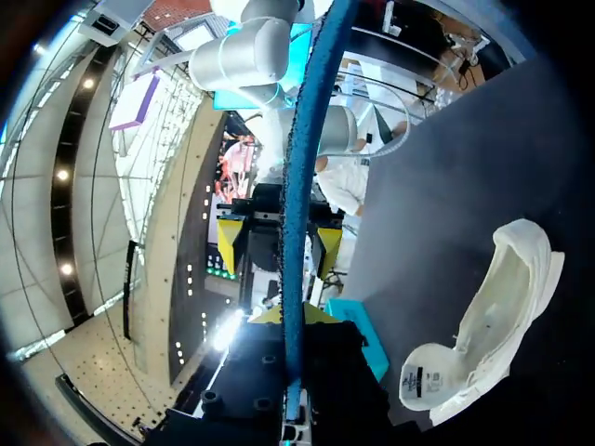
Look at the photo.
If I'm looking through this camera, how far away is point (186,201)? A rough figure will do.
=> Around 5.0 meters.
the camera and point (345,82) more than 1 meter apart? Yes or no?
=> Yes.
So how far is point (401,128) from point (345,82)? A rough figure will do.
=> Around 1.7 meters.
